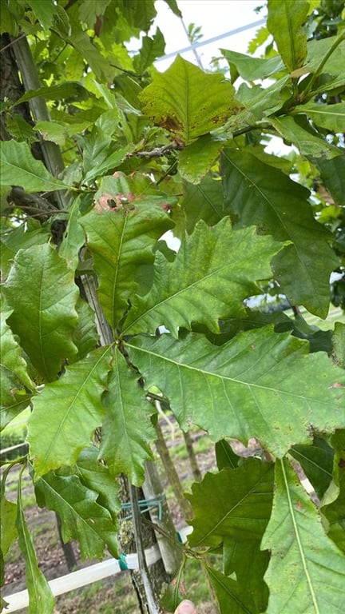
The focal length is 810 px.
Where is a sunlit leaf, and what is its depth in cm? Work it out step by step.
Pixel: (203, 280)
Edges: (124, 329), (265, 238)
Size in the image = sqrt((265 - 124)^2 + (329 - 238)^2) = 168 px
Real size ≈ 13.0 cm
Depth = focal length * real size / size in the image = 810 * 13.0 / 168 = 62.7 cm
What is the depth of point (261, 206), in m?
0.71
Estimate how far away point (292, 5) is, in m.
0.65
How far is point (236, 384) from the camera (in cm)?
61.1
